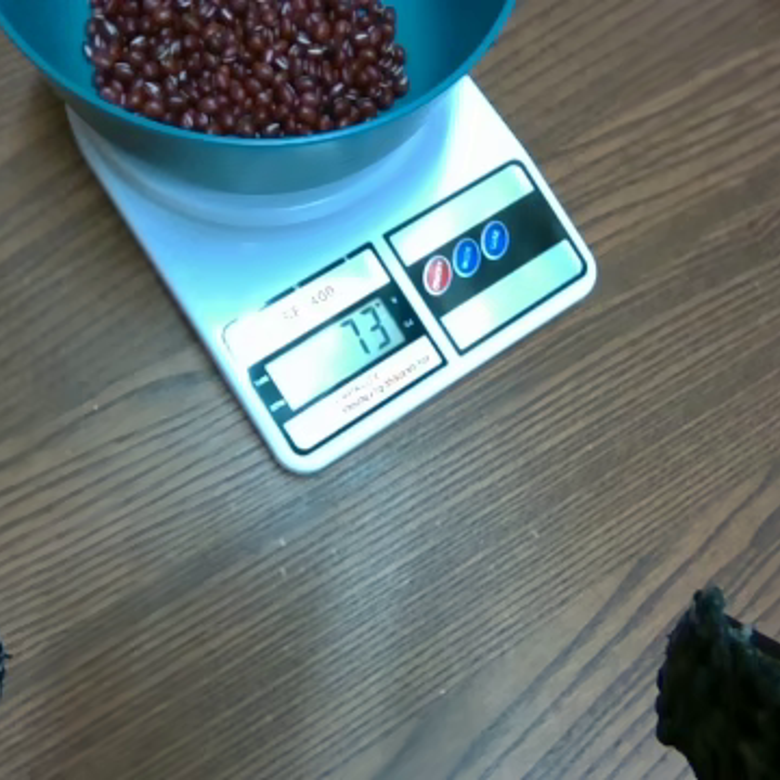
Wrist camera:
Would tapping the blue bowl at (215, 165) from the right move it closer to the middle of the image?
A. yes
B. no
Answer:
B.
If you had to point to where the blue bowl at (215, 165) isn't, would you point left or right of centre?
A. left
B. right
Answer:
B.
